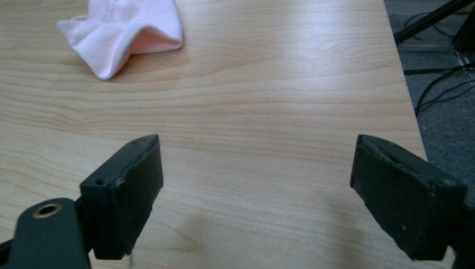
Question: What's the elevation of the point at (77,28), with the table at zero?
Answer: 2.4 cm

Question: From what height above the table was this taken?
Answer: 11.2 cm

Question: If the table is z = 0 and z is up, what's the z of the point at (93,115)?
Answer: 0.0 cm

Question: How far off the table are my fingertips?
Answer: 1.8 cm

